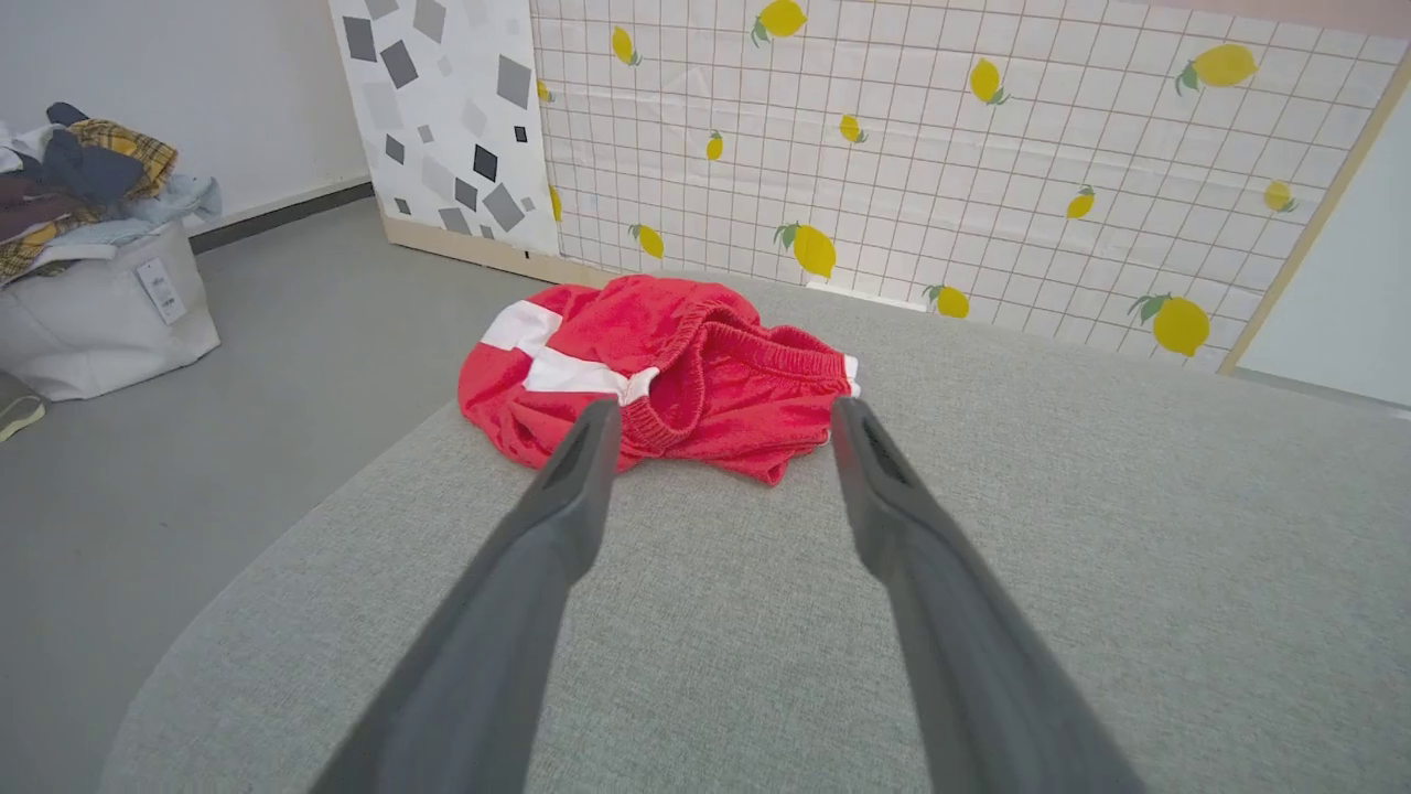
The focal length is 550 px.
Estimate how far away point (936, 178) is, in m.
0.86
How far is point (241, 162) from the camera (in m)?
1.41
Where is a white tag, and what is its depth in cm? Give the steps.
Location: (162, 289)
Endpoints: (146, 261), (175, 319)
Span in the image = sqrt((175 - 146)^2 + (319 - 261)^2) = 65 px
Physical span: about 10.7 cm
Distance from the camera = focal length * physical span / span in the image = 550 * 10.7 / 65 = 90.5 cm
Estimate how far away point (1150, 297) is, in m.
0.82
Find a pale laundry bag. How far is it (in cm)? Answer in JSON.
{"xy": [99, 338], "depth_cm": 88.7}
